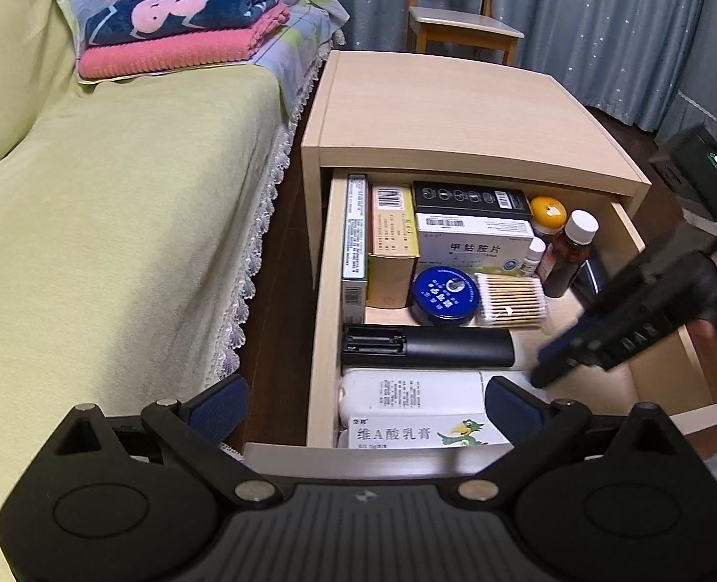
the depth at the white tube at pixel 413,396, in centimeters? About 25.6 cm.
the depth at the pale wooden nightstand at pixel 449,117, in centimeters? About 37.3 cm.
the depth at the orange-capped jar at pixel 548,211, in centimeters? About 33.6 cm.
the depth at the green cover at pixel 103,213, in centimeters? About 37.7 cm.
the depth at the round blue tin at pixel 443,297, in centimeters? About 32.5 cm.
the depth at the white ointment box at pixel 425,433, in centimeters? About 21.7 cm.
